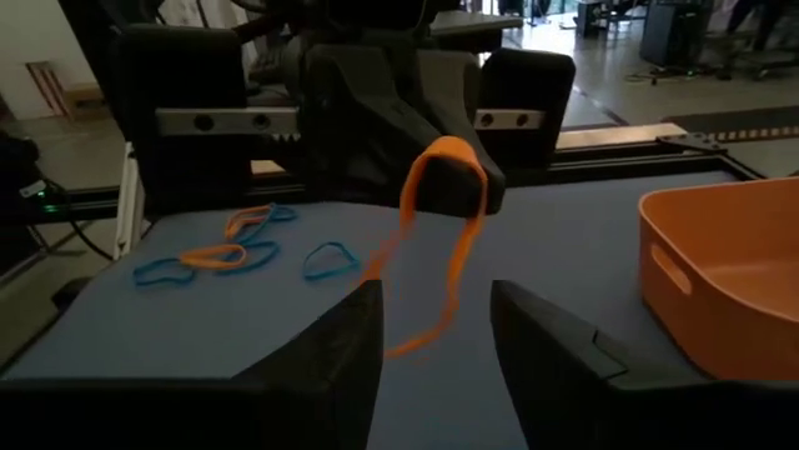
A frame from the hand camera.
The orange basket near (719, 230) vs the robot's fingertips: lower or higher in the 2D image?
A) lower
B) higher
B) higher
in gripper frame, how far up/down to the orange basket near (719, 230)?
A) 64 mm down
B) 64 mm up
A) 64 mm down
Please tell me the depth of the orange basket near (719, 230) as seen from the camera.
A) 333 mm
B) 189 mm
A) 333 mm
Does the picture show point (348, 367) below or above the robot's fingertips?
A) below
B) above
A) below
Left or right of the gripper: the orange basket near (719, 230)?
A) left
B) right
B) right
